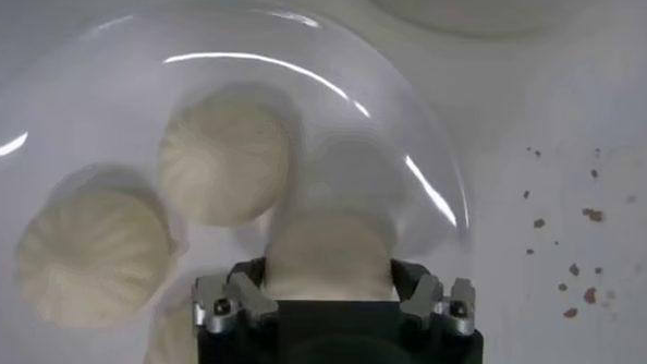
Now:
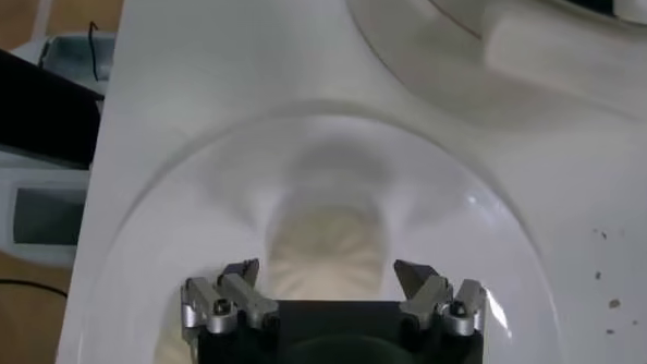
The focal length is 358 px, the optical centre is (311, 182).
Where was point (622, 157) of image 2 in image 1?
[568, 72]
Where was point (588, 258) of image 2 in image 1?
[519, 177]
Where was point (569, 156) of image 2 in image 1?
[512, 67]
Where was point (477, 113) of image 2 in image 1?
[417, 14]
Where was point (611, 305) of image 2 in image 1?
[536, 225]
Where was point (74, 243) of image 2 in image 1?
hidden
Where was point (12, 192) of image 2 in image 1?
out of view
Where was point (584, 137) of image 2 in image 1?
[530, 48]
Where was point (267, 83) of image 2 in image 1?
out of view
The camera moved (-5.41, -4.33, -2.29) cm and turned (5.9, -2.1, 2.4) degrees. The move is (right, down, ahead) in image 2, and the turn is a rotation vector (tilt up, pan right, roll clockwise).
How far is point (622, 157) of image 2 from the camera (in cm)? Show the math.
Match in image 1: (568, 72)
Lens distortion: small
With the camera's turn undone = (568, 72) rotated by (-5.9, 2.1, -2.4) degrees = (577, 98)
Parallax in y = 98 - 157 = -59 px
Pixels from centre = 98 - 182 = -84 px
Depth = (focal length * move down - pixels from centre * move ahead) / parallax = (358 * (-4.33) - (-84) * (-2.29)) / (-59) = (-1550.14 - 192.36) / (-59) = -1742.5 / (-59) = 29.5 cm
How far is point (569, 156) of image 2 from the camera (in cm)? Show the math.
Match in image 1: (512, 67)
Lens distortion: small
With the camera's turn undone = (512, 67) rotated by (-5.9, 2.1, -2.4) degrees = (519, 96)
Parallax in y = 96 - 156 = -60 px
Pixels from centre = 96 - 182 = -86 px
Depth = (focal length * move down - pixels from centre * move ahead) / parallax = (358 * (-4.33) - (-86) * (-2.29)) / (-60) = (-1550.14 - 196.94) / (-60) = -1747.08 / (-60) = 29.1 cm
